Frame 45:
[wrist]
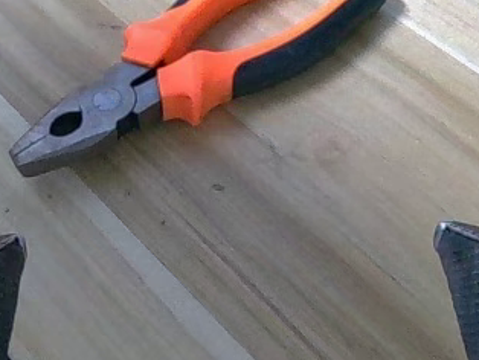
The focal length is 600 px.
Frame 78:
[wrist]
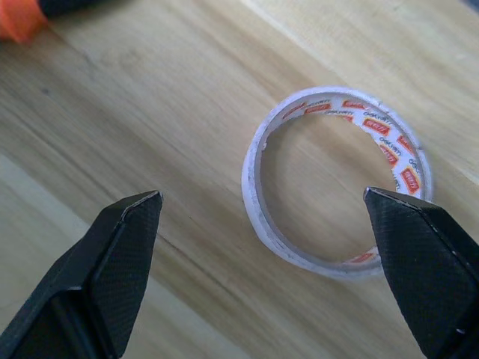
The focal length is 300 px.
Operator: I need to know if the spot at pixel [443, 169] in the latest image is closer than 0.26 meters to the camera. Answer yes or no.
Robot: yes
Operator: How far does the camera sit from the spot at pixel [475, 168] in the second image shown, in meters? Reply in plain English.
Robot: 0.164 meters from the camera.
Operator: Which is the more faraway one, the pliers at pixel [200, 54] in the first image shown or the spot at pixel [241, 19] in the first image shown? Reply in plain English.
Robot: the spot at pixel [241, 19] in the first image shown
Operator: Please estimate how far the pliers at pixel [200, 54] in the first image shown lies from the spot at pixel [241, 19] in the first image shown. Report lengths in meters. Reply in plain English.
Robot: They're about 0.042 meters apart.
